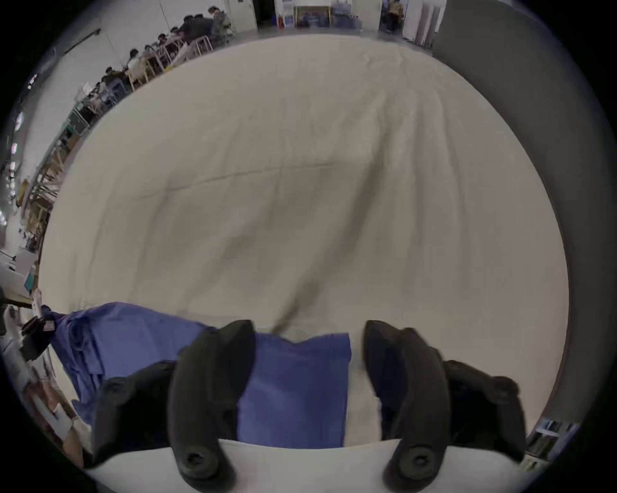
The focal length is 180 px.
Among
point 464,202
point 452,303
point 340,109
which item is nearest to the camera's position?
point 452,303

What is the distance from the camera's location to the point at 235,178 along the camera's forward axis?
16.7cm

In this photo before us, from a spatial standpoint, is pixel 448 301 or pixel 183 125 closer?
pixel 448 301

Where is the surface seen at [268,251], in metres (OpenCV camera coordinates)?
(-0.032, 0.004, 0.145)

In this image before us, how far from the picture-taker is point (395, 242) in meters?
0.144

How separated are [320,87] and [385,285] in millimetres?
301

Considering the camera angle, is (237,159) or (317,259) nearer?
(317,259)

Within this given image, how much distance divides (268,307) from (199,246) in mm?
85

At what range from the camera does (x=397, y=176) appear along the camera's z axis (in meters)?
0.163

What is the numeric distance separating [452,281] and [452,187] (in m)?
0.109

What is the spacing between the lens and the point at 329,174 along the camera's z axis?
0.540 feet

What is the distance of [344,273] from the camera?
5.45 inches

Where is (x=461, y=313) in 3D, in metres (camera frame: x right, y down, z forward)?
(0.144, 0.063, 0.124)

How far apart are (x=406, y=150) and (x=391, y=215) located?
0.314ft

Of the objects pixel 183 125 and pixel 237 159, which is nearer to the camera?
pixel 237 159

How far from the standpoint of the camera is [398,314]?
128 millimetres

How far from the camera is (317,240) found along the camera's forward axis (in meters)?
0.146

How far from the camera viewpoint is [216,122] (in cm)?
20.1

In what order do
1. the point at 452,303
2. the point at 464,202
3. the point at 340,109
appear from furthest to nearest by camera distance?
the point at 340,109 → the point at 464,202 → the point at 452,303

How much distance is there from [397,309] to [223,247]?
153mm

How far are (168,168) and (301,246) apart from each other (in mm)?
209

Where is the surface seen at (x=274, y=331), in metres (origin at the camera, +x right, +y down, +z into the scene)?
(-0.025, 0.064, 0.128)

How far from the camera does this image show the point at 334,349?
12.4 cm
